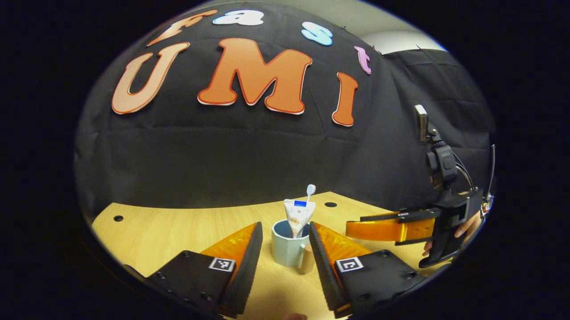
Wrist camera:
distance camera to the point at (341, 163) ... 69.2 centimetres
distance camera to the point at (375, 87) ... 63.6 centimetres
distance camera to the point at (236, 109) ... 40.8 centimetres
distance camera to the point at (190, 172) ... 40.5 centimetres
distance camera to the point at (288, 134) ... 51.9 centimetres
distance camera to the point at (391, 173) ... 70.3 centimetres
